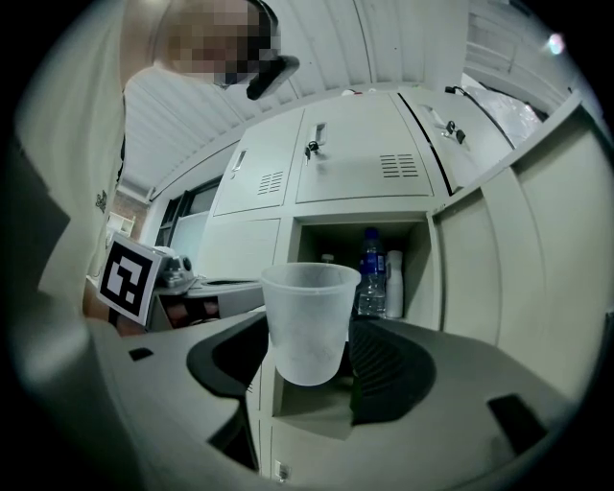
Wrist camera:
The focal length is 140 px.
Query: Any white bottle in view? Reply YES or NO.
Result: YES
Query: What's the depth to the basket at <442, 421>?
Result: not found
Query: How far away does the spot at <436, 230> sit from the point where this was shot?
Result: 7.0 inches
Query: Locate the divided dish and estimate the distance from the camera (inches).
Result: not in frame
